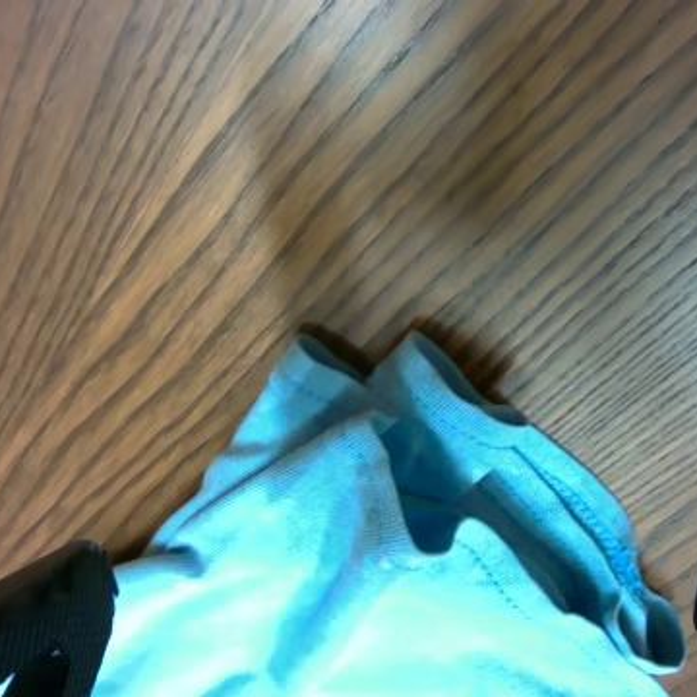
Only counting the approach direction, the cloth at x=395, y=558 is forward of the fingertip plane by 2.1 in.
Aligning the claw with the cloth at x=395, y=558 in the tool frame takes 0.1 in left and 1.8 in down.
